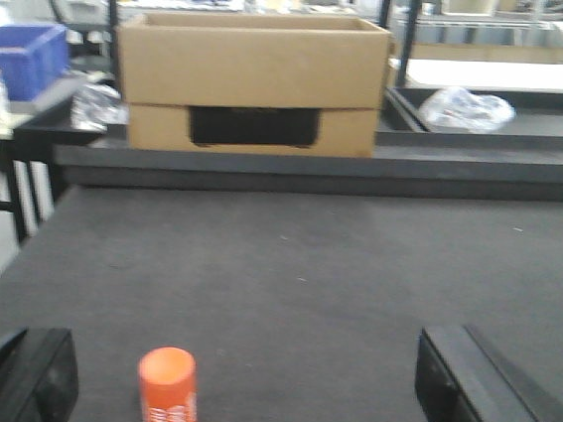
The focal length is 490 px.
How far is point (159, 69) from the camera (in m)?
0.826
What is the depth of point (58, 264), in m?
0.700
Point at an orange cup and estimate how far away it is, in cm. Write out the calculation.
Pixel: (168, 367)
Endpoints: (141, 397), (195, 396)
Apparent size = √((195 − 141)² + (397 − 396)²) = 54 px
True size ≈ 4.7 cm
Distance = focal length × true size / apparent size = 490 × 4.7 / 54 = 42.6 cm
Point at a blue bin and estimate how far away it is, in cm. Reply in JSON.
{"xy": [29, 54], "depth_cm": 139.8}
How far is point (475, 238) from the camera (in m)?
0.796
